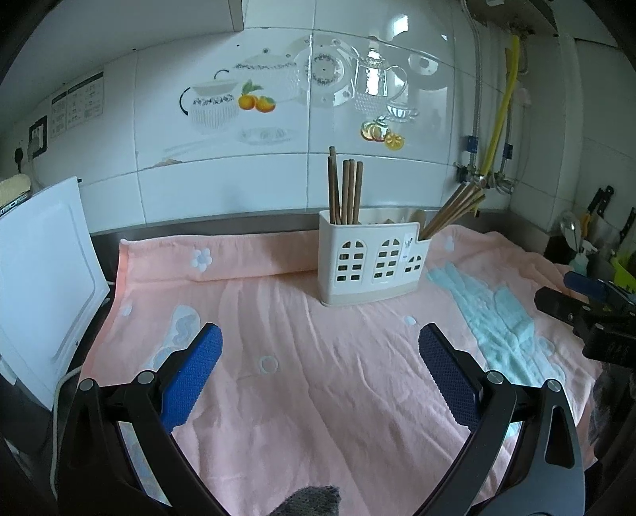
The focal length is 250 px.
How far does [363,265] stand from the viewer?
0.369 m

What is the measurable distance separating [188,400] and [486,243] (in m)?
0.697

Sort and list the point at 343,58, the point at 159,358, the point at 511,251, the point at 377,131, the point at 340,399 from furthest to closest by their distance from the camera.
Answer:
the point at 511,251, the point at 377,131, the point at 343,58, the point at 159,358, the point at 340,399

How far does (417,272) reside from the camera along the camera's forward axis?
42.1 cm

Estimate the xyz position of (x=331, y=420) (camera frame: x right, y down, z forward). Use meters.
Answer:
(0.012, 0.177, 0.221)

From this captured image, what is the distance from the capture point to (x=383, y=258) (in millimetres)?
371

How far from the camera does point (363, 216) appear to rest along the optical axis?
39.7 cm

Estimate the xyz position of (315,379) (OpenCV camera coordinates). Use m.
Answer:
(-0.005, 0.149, 0.270)

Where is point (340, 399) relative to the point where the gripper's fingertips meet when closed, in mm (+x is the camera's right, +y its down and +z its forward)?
(23, 130, 116)

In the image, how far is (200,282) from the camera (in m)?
0.425

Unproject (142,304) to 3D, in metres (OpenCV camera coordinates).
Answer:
(-0.323, 0.087, 0.353)

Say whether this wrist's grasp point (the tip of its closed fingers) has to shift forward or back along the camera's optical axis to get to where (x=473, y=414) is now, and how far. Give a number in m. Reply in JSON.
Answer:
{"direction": "back", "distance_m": 0.075}

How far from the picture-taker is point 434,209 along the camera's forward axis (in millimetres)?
533

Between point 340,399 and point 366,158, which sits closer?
point 340,399

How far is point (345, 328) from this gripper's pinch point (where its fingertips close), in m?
0.234

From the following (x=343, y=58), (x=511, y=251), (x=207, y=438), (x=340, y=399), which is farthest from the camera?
(x=511, y=251)

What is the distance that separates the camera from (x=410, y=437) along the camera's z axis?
197 millimetres

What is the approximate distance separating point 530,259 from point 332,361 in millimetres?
579

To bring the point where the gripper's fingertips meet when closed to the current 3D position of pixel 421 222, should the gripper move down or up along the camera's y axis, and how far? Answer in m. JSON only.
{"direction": "up", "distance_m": 0.096}

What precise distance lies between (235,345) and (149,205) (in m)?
0.316

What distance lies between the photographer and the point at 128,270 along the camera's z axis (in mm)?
361

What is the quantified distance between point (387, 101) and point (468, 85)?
25.2 cm

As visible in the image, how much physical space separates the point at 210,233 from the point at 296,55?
36.3 cm

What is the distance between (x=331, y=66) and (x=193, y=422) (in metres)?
0.571

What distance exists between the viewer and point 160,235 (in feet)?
1.295

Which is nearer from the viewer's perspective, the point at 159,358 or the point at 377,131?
the point at 159,358

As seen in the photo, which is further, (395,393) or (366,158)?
(366,158)
